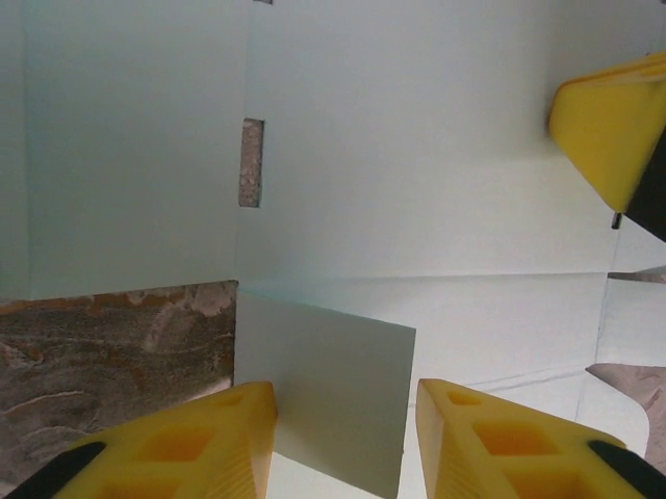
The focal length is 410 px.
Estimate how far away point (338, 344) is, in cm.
8.9
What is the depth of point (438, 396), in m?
0.08
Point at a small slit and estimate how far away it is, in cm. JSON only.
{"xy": [251, 162], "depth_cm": 9.6}
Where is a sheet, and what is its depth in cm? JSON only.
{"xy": [416, 156], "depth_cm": 11.5}
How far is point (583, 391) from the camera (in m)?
0.17
